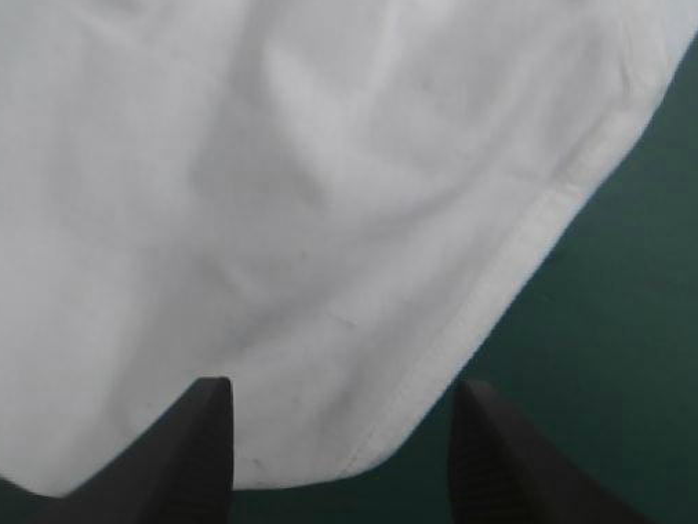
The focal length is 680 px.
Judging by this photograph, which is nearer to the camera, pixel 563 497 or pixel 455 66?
pixel 563 497

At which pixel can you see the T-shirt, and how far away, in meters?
(237,199), 0.175 meters

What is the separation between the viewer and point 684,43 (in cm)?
16.1

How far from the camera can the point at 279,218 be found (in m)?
0.173

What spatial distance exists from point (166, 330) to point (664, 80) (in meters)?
0.140

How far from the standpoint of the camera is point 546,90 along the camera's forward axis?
0.165 m

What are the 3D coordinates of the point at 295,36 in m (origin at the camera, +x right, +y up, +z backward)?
(-0.013, 0.055, -0.164)

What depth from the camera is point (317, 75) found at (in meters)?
0.166

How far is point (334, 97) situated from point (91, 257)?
78 millimetres

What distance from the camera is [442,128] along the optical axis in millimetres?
167

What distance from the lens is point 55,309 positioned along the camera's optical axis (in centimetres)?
18.5

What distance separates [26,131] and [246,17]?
0.212 feet

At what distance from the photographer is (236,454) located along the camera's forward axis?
0.187 meters

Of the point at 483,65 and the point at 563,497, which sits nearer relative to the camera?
the point at 563,497

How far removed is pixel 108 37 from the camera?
0.553 ft

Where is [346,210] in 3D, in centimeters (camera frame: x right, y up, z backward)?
(-0.1, 1.3, -17.1)

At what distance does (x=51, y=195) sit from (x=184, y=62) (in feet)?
0.165
